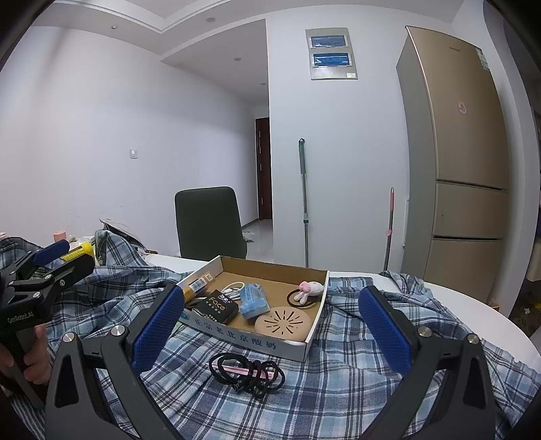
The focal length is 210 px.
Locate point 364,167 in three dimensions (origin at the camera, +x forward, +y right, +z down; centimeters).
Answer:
(120.7, 61.5, -38.2)

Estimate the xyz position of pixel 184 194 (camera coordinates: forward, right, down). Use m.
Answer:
(1.053, -0.461, -0.172)

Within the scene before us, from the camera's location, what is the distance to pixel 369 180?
1.217 metres

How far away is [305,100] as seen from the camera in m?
1.230

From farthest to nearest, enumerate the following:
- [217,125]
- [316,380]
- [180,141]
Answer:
1. [217,125]
2. [180,141]
3. [316,380]

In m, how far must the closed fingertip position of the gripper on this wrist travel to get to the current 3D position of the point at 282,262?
1.463

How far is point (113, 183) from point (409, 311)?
200.8 centimetres

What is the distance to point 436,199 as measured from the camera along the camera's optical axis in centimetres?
68.9

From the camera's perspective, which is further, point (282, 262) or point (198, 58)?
point (198, 58)

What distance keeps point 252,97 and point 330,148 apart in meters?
2.974

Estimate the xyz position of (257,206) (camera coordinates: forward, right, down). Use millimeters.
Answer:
(4412, -264, -423)

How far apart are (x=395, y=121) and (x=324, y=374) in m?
1.427

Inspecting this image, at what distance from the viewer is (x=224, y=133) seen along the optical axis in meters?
3.045

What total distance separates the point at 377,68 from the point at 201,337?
5.461ft

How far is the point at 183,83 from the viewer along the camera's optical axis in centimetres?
198.1

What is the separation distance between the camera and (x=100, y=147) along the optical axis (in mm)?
1202

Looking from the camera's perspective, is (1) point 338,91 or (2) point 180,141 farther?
(2) point 180,141

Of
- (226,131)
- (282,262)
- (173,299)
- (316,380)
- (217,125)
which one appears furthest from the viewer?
(226,131)

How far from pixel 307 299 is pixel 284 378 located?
18.1 centimetres

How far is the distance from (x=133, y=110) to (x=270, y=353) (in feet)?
7.148

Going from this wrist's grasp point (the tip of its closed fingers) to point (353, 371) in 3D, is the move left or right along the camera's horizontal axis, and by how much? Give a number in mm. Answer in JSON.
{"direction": "right", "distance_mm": 94}

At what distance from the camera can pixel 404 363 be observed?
53mm

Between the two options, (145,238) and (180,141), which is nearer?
(145,238)

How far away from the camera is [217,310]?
11.42 inches

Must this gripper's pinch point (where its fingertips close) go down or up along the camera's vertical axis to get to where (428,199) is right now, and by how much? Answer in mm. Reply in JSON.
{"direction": "up", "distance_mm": 164}

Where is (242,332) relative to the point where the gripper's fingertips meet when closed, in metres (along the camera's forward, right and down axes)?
(0.105, -0.034, 0.096)

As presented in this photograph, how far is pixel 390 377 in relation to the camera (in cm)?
15.6
